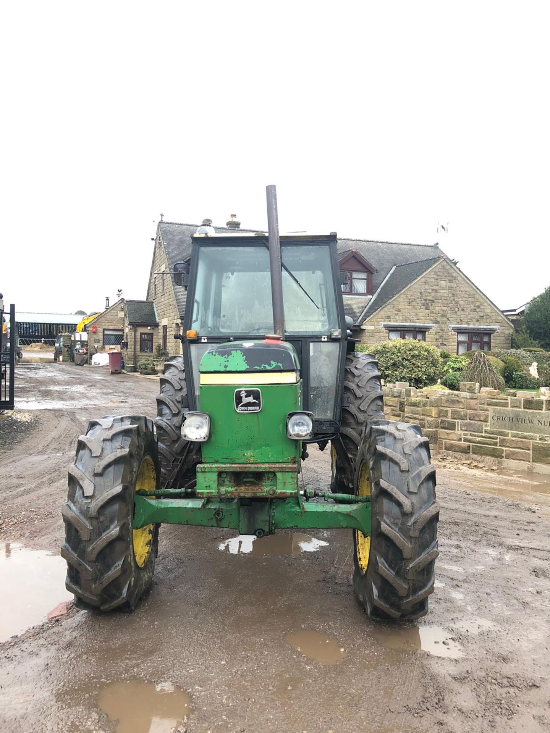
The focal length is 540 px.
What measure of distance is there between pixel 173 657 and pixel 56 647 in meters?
0.70

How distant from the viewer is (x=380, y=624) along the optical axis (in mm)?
3357

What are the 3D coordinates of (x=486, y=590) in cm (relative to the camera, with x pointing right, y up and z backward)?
(153, -162, -391)

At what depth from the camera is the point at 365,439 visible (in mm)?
3684

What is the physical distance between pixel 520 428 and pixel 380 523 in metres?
5.54

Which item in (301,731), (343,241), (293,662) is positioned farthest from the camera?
(343,241)

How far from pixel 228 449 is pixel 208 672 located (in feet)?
4.03

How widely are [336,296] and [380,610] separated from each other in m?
2.56

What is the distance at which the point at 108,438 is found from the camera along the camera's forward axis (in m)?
3.37

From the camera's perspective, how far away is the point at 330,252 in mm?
4762

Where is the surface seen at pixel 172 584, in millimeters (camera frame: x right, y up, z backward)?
(-749, -1586, -3938)

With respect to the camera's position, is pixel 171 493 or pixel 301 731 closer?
pixel 301 731

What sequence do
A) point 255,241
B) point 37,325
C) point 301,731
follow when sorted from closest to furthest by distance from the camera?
point 301,731 < point 255,241 < point 37,325

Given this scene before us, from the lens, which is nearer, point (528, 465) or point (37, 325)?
point (528, 465)

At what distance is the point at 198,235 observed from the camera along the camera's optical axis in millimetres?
4609

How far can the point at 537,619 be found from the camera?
11.5ft

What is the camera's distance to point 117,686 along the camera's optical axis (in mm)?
2738

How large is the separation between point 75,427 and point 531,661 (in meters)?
9.71

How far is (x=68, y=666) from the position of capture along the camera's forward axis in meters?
2.90

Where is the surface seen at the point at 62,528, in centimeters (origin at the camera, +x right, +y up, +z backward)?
(-202, -154, -513)

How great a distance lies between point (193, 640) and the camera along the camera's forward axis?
3.18 metres

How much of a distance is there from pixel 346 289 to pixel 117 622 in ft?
74.8
